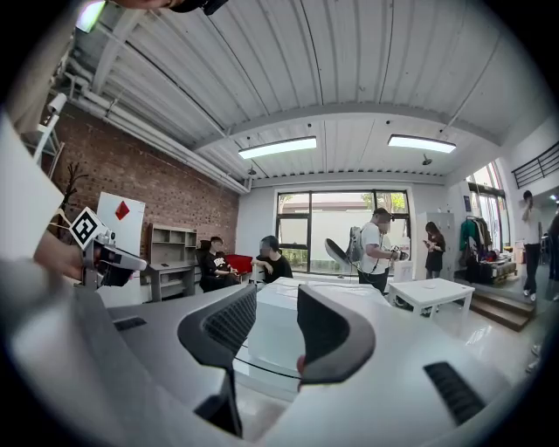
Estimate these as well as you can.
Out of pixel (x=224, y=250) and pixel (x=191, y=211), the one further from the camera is pixel (x=224, y=250).
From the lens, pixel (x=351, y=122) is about 1.5 metres away.
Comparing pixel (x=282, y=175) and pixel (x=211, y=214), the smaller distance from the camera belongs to pixel (x=211, y=214).
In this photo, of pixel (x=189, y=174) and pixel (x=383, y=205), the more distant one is pixel (x=383, y=205).
